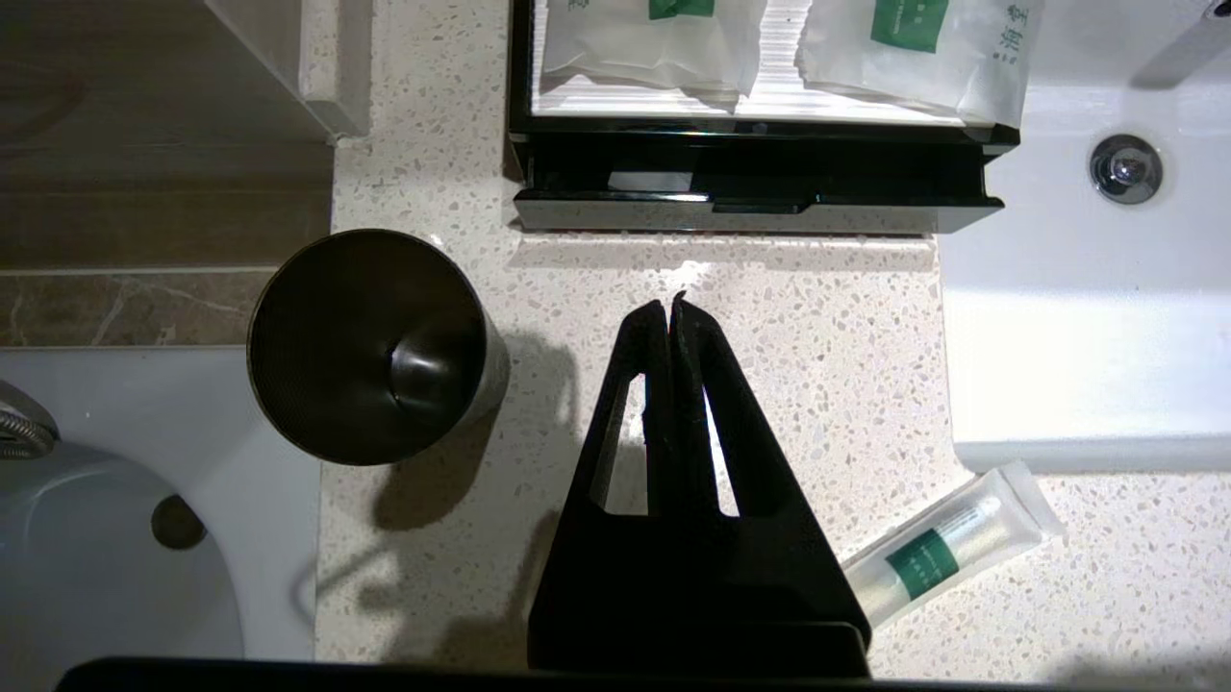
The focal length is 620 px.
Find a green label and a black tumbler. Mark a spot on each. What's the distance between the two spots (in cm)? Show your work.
Green label: pixel (920, 560), depth: about 29.1 cm
Black tumbler: pixel (378, 358), depth: about 29.4 cm
Offset across the image: about 27.3 cm
Depth offset = 29.4 - 29.1 = 0.3 cm
Total distance = sqrt(offset across the image^2 + depth offset^2) = sqrt(27.3^2 + 0.3^2) = 27.3 cm
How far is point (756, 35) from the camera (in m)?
0.263
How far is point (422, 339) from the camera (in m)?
0.315
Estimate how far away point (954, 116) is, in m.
0.262
